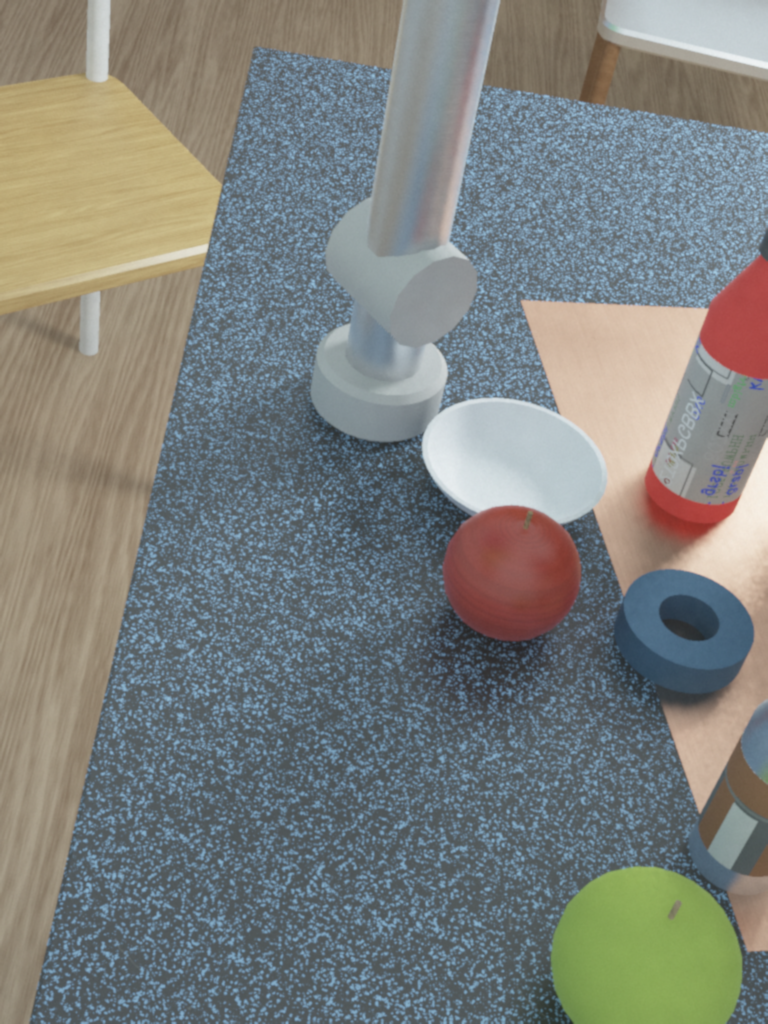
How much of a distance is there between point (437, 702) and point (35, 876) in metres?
1.036

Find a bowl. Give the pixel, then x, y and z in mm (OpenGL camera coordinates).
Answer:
(514,459), at (75, 30, -852)

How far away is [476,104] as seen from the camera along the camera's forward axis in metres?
0.734

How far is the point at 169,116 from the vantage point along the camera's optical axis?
2825 millimetres

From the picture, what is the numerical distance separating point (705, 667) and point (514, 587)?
4.27 inches

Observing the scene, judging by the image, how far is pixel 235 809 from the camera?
656mm

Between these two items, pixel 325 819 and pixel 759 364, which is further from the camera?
pixel 759 364

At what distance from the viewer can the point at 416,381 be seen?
0.840m

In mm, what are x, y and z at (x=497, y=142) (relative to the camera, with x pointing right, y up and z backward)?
(86, 280, -1124)

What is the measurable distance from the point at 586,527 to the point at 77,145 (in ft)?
4.006

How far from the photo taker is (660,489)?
84.4cm

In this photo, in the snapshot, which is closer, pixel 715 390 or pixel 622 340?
pixel 715 390

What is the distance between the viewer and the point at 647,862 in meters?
0.670

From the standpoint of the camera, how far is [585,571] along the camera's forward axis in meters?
0.801

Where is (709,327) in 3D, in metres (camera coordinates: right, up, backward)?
(0.171, 0.097, -0.777)

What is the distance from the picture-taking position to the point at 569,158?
1124mm

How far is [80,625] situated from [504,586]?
126.0cm
